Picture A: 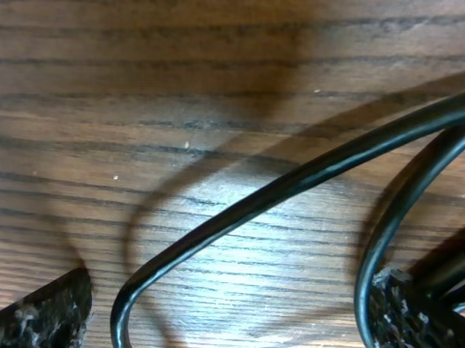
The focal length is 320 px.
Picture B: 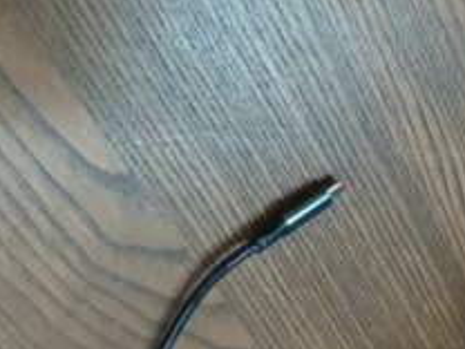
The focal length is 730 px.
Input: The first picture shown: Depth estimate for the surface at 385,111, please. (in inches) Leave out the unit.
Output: 2.5
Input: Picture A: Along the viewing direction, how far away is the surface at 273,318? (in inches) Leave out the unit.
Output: 4.2
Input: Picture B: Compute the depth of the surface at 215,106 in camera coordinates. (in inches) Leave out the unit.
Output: 10.3
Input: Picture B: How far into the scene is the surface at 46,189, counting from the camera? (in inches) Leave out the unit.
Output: 10.0
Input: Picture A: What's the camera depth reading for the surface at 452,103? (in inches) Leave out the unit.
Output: 2.4
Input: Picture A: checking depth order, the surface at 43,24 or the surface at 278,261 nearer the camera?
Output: surface at 43,24
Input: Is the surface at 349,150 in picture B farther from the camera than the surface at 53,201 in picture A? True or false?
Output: true
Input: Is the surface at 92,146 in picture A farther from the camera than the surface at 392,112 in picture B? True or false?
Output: false
